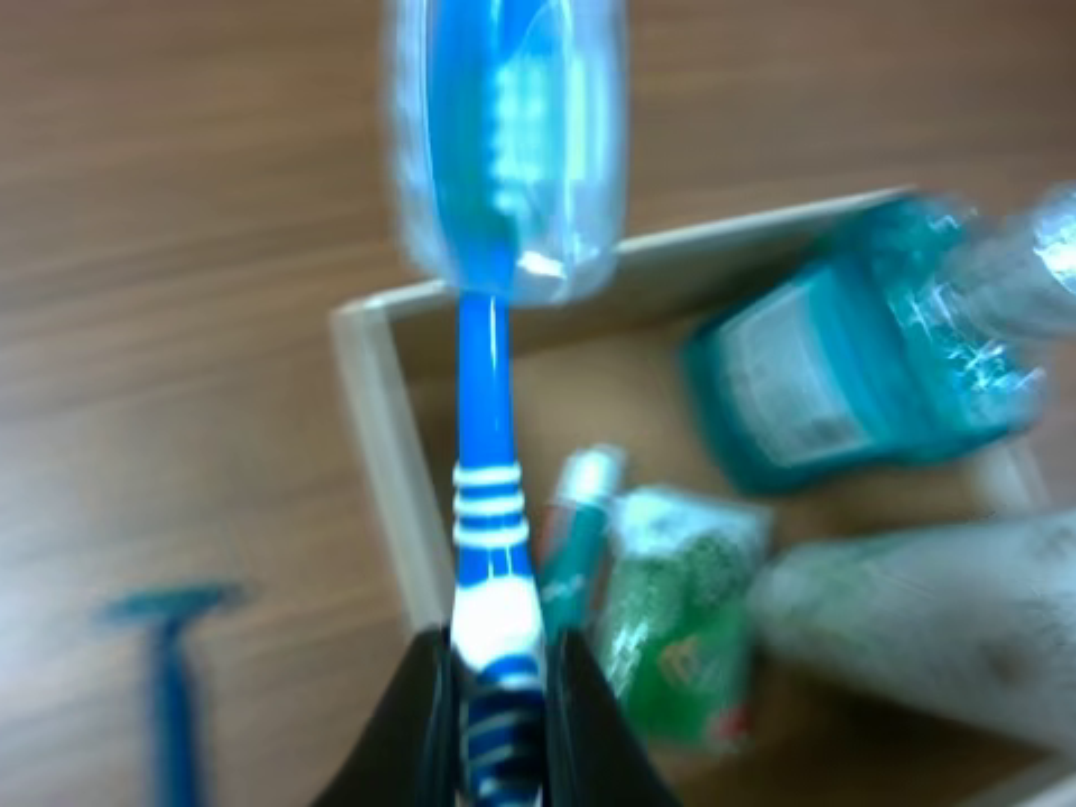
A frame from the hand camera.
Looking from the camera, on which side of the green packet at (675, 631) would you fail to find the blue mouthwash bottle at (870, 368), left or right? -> Left
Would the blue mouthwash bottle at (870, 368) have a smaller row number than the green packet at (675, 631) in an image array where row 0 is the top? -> Yes
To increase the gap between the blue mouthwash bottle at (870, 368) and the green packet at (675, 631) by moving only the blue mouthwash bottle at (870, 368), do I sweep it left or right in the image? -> Right
